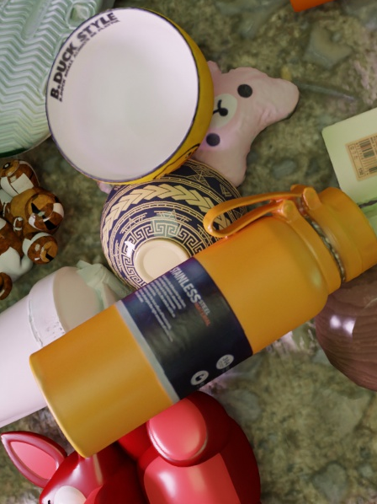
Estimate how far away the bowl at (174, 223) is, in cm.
56.5
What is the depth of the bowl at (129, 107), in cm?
53.7
